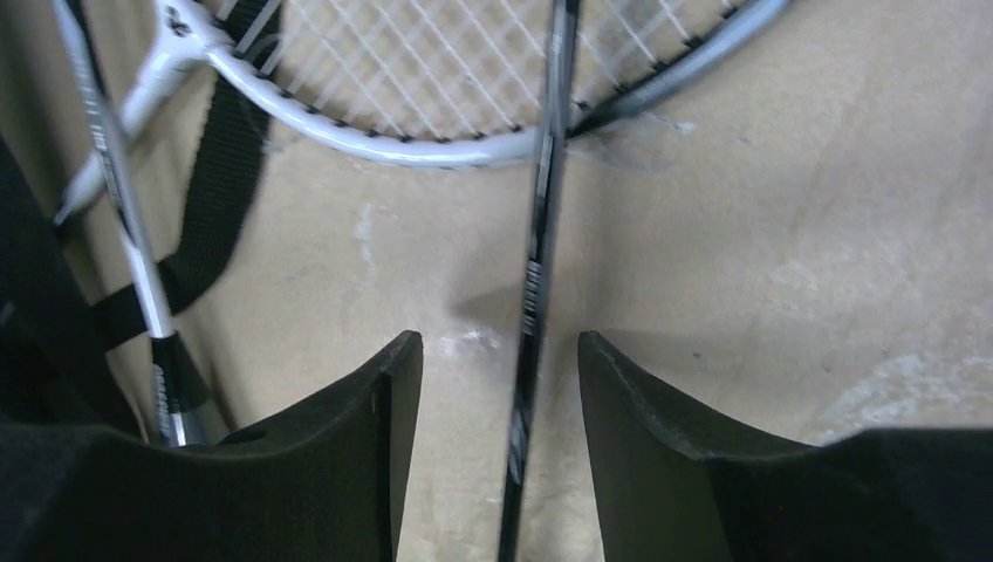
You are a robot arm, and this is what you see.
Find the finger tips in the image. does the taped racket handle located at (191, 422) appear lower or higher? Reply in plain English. The taped racket handle located at (191, 422) is lower in the image.
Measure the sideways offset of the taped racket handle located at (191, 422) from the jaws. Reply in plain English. Should be 11.5 cm to the left.
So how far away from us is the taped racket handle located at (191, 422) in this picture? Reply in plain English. 18.7 cm.
